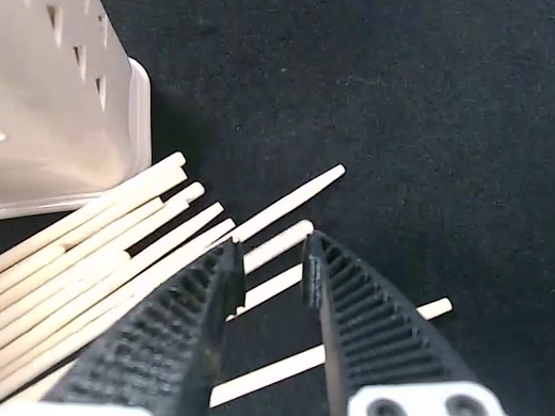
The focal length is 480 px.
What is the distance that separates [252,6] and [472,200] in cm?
13.1

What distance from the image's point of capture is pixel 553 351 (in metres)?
0.166

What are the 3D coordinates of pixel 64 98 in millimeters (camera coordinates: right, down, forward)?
(-59, -31, 135)

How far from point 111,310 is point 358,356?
113 millimetres

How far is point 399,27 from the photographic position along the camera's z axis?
0.700ft

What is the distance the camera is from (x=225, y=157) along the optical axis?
0.651 ft

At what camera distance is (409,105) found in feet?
0.657

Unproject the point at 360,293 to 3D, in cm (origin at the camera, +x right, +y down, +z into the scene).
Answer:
(1.9, 2.0, 11.3)

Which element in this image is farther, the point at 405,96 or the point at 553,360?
the point at 405,96

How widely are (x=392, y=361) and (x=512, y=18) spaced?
182 mm

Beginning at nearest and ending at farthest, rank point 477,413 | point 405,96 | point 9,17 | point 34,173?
1. point 477,413
2. point 9,17
3. point 34,173
4. point 405,96

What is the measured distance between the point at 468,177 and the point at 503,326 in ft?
0.184

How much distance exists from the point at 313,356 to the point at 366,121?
95 mm

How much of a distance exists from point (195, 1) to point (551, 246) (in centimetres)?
18.5

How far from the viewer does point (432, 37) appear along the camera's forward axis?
210mm

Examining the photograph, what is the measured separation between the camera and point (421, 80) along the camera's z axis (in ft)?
0.667

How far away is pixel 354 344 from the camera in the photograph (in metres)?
0.099

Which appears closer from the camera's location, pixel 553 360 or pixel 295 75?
pixel 553 360

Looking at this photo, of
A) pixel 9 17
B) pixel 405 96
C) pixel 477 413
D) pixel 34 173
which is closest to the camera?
pixel 477 413

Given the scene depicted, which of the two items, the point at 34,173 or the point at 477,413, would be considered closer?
the point at 477,413

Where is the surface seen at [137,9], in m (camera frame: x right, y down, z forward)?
(-0.067, -0.095, 0.228)

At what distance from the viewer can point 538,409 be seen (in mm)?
161

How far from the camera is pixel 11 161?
0.152 meters
